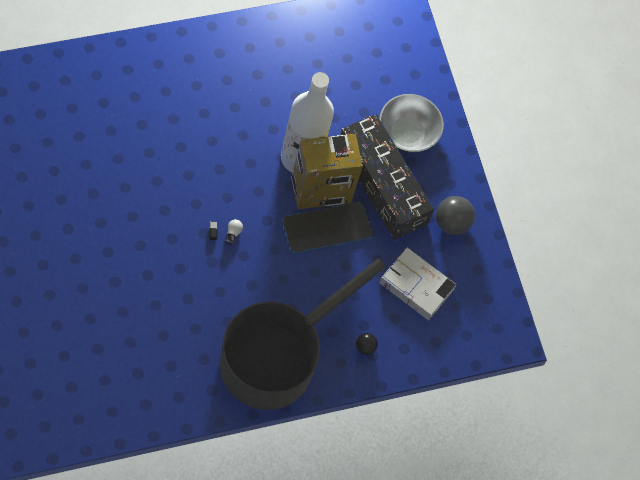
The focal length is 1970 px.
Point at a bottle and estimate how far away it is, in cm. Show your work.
Pixel: (307, 119)
Endpoints: (289, 118), (329, 128)
Apparent size = √((329 - 289)² + (128 - 118)²) = 41 px
Actual size ≈ 7.5 cm
Distance from the camera = focal length · actual size / apparent size = 1970 · 7.5 / 41 = 360.4 cm
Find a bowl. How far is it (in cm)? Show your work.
Pixel: (412, 122)
Endpoints: (398, 96), (429, 147)
Apparent size = √((429 - 398)² + (147 - 96)²) = 60 px
Actual size ≈ 11.4 cm
Distance from the camera = focal length · actual size / apparent size = 1970 · 11.4 / 60 = 374.3 cm
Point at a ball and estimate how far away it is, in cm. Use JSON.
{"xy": [366, 344], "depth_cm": 351.0}
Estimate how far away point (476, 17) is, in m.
4.884
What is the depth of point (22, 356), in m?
3.463
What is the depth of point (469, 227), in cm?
362.3
